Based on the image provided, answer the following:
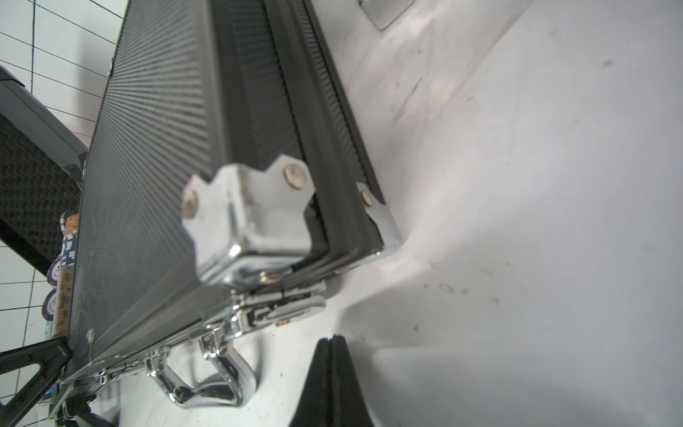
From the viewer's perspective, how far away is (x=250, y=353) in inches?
5.64

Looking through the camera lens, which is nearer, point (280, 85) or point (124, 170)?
point (280, 85)

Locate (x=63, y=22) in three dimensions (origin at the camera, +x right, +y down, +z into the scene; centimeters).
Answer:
(-42.8, -28.1, 37.7)

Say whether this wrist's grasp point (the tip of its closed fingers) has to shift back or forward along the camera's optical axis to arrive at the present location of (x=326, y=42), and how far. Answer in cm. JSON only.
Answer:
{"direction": "forward", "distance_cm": 2.2}

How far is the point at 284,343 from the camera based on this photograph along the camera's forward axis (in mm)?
125

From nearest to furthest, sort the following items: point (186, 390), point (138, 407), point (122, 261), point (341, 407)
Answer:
point (341, 407) < point (122, 261) < point (186, 390) < point (138, 407)

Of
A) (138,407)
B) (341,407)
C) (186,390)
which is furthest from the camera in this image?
(138,407)

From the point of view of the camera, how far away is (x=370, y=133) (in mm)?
98

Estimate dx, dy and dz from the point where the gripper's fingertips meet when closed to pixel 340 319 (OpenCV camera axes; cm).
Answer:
(0.2, -0.7, 0.9)

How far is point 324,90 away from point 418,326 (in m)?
0.084

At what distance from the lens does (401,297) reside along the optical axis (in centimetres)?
8.7

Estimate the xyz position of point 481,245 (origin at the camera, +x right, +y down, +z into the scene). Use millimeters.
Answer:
(43, 9, 70)

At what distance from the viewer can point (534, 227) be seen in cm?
6.2

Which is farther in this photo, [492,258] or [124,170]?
[124,170]

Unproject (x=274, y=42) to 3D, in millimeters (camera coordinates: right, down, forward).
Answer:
(-20, -53, 79)

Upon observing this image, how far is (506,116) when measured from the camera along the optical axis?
0.068 m

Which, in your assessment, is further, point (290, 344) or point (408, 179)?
point (290, 344)

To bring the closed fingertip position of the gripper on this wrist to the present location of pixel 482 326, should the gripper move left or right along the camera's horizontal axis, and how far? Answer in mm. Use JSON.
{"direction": "right", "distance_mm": 42}

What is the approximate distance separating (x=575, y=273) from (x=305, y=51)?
0.101 m

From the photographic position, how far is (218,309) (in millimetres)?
77

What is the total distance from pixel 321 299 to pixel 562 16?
10.6cm

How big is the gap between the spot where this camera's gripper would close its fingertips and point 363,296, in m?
0.022

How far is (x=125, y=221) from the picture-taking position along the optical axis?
11.9 cm

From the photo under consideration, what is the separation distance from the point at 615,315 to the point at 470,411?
0.043m

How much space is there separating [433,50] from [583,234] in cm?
6.9

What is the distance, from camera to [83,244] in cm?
22.4

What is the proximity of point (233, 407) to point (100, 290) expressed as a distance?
0.105 meters
